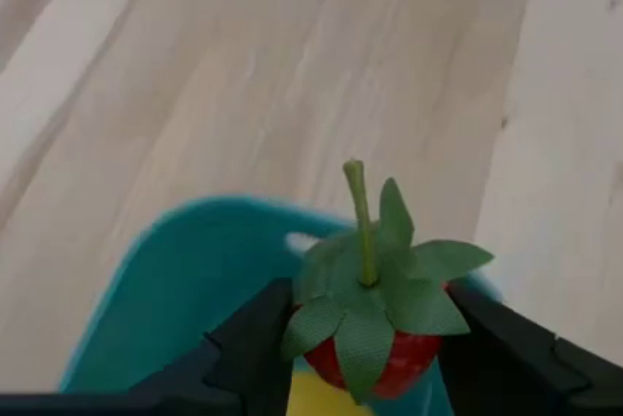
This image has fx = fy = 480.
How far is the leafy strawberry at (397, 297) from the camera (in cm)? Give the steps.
Real span ≈ 3.3 cm
Edge pixels: (305, 257), (468, 328)
Span in the image = √((468 − 305)² + (328 − 257)²) = 178 px
Distance = focal length × real span / span in the image = 480 × 3.3 / 178 = 8.9 cm
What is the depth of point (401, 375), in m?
0.08
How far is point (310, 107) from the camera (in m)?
0.21
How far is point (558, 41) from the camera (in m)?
0.21
